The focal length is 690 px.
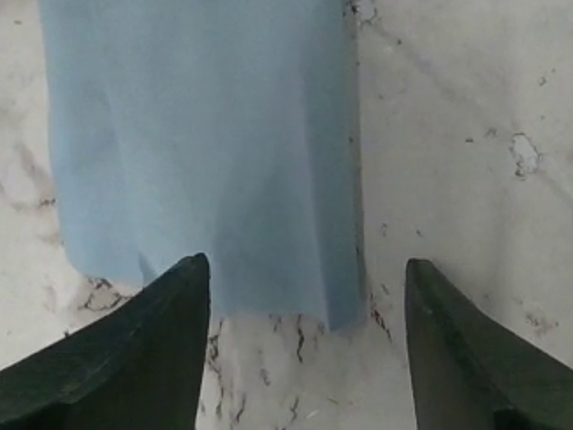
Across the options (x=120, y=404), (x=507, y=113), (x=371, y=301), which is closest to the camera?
(x=120, y=404)

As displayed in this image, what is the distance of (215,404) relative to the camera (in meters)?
0.18

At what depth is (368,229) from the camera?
0.15 meters

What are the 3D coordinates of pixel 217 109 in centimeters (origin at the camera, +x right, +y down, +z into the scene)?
(-1.5, -2.4, 15.5)

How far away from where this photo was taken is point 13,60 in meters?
0.17

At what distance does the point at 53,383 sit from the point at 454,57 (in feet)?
0.31

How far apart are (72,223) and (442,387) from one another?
0.11 m

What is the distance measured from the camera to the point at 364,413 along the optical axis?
16.6 cm

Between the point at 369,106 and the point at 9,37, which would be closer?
the point at 369,106

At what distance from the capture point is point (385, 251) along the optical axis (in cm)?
15.2

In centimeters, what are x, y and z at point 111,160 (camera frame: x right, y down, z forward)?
(-4.1, -1.3, 16.7)

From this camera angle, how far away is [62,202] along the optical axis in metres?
0.17

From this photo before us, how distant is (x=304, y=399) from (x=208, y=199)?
0.05 m

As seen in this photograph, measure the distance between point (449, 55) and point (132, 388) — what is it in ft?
0.29

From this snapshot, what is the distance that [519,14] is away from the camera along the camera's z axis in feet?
0.42

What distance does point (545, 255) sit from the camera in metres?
0.14

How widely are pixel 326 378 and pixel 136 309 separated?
66mm

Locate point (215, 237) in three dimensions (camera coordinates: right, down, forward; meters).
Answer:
(-0.016, 0.005, 0.164)

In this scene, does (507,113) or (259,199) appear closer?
(507,113)

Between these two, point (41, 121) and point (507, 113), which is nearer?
point (507, 113)

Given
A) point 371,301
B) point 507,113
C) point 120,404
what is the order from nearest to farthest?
point 120,404 < point 507,113 < point 371,301

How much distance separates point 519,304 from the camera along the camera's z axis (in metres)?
0.15

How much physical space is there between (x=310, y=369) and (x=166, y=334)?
63mm
